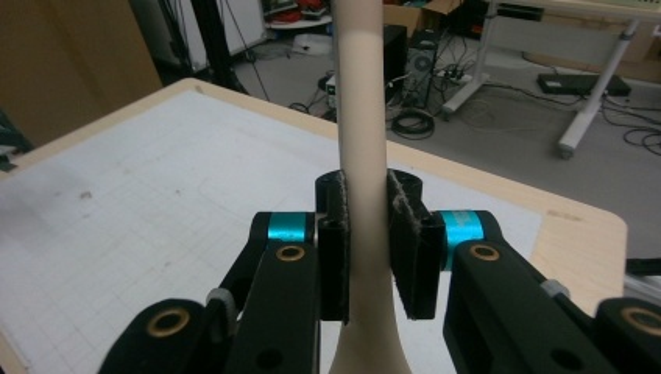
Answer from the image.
camera depth of the point at (86, 41) (meters) = 1.68
the point at (228, 310) depth estimate (meters) = 0.06
the point at (323, 155) depth (meters) = 0.60
more distant: the point at (217, 194) or the point at (480, 164) = point at (480, 164)
distance from camera to the point at (543, 39) (meters) = 1.64
the point at (583, 97) observed depth (meters) = 1.86
Euclidean distance the point at (323, 155) to the point at (480, 164) (meters) = 1.17
